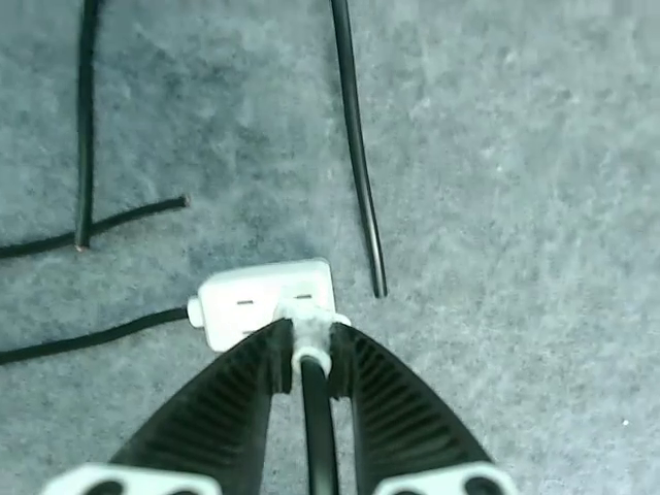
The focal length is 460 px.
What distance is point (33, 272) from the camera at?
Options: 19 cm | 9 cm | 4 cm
19 cm

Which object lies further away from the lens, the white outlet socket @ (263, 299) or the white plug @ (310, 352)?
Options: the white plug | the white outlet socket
the white outlet socket

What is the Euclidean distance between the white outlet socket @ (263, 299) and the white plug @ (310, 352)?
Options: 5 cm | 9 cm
5 cm

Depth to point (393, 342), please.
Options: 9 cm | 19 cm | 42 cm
19 cm

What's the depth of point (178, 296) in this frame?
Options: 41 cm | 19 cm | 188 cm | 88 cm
19 cm

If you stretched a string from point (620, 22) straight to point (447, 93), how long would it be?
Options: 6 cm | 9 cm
6 cm

